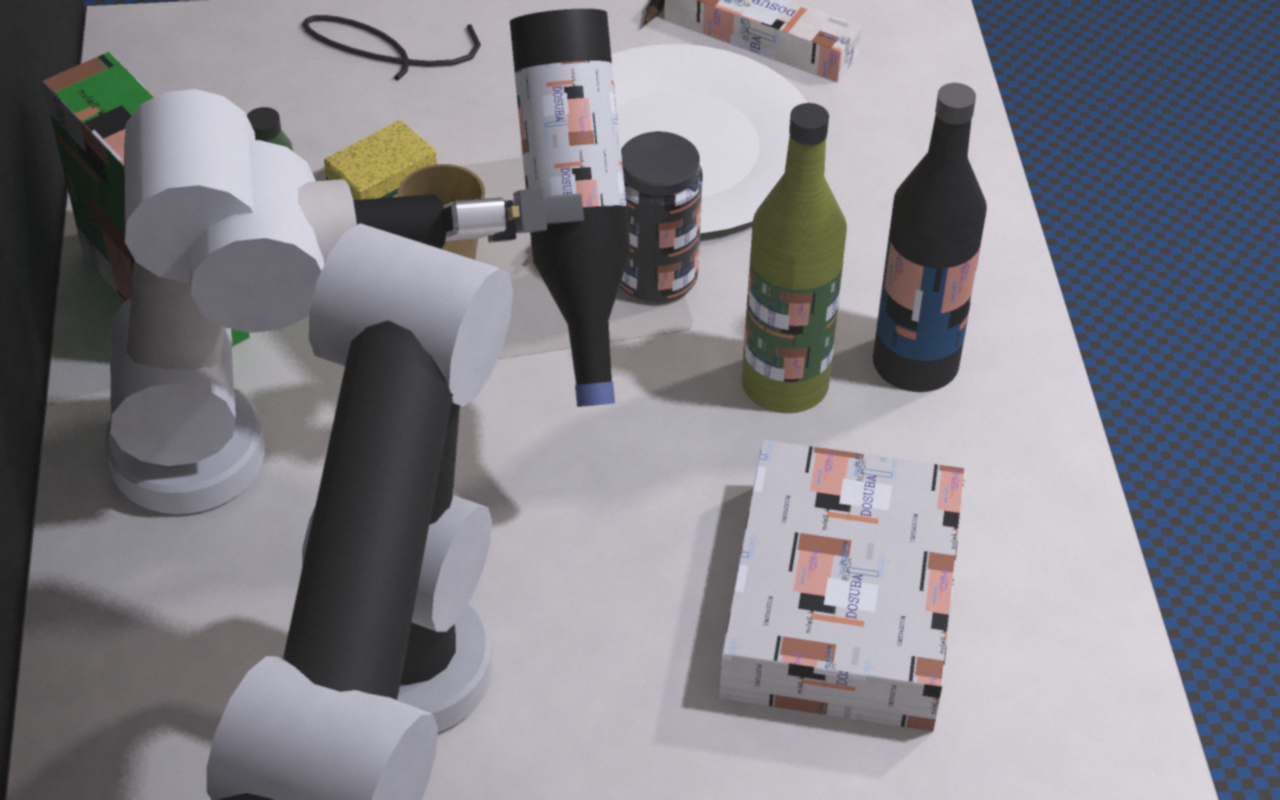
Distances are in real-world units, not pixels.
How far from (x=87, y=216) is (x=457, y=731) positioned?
1.963 ft

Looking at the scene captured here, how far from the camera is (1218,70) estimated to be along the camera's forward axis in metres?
3.410

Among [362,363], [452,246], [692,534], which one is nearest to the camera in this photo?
[362,363]

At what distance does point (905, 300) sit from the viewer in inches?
74.40

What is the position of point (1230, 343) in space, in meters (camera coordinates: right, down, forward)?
(0.785, -0.075, 3.034)

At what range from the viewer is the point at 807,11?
2.246m

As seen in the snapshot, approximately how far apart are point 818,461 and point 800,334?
0.112 metres

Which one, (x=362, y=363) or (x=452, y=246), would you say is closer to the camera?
(x=362, y=363)

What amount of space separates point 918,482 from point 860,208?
38.5 cm

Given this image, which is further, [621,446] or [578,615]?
[621,446]

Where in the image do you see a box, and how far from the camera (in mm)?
[844, 586], 1748 mm

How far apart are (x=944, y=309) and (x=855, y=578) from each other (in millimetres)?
266

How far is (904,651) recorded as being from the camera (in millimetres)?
1708

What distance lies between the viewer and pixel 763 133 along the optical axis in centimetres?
217.5

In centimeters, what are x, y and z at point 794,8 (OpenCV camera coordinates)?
(15.2, -38.6, 224.9)

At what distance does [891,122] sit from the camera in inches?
86.53

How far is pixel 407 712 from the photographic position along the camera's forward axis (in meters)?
1.342

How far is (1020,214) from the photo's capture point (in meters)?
2.114
